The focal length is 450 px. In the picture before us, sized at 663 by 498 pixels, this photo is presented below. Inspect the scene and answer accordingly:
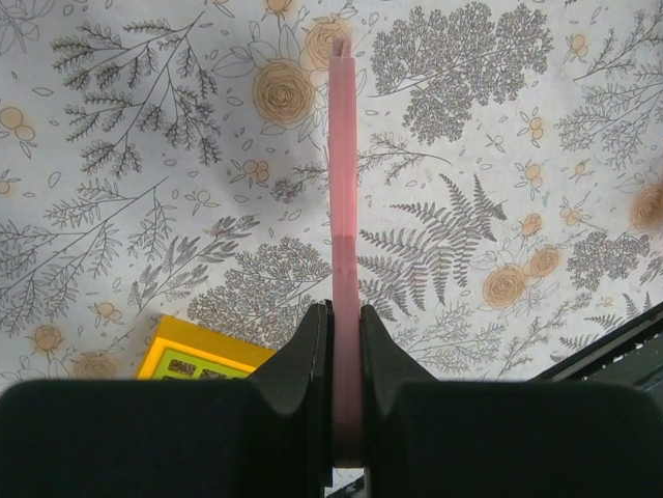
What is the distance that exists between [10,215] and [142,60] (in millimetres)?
127

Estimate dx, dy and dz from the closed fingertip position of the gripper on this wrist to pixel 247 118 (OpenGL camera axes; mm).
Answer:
(-59, 104, -140)

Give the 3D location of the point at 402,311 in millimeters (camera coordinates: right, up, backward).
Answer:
(59, -52, -364)

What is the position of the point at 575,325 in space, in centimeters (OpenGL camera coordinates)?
(23.1, -7.2, -40.7)

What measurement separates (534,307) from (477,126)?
0.175 metres

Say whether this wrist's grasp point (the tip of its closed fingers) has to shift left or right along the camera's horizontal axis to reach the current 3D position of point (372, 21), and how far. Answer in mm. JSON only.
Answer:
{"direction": "right", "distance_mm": 21}

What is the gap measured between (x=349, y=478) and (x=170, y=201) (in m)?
0.302

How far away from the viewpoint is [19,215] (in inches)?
11.23

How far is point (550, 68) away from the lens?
1.028ft

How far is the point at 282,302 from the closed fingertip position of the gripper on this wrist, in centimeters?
19.8

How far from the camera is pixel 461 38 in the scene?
0.967 feet

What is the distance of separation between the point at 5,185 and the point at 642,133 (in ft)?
1.503

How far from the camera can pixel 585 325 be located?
0.410 metres

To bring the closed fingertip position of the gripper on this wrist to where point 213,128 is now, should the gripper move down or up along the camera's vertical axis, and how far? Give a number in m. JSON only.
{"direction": "up", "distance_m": 0.097}

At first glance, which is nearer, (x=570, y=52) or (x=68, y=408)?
(x=68, y=408)

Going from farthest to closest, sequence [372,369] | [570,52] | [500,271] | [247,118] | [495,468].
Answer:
1. [500,271]
2. [570,52]
3. [247,118]
4. [372,369]
5. [495,468]

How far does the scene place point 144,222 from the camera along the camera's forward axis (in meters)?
0.301

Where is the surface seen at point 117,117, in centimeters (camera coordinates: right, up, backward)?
(-12.9, 7.9, -27.5)

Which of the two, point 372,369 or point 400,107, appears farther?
point 400,107

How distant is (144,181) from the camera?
29.2 cm

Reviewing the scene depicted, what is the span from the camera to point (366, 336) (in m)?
0.108

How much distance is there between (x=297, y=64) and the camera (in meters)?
0.283

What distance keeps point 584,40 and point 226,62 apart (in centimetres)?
25.1

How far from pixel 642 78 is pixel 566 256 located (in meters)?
0.150

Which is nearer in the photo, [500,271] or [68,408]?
[68,408]

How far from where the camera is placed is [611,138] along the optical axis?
343 millimetres

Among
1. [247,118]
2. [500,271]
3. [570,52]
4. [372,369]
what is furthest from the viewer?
[500,271]
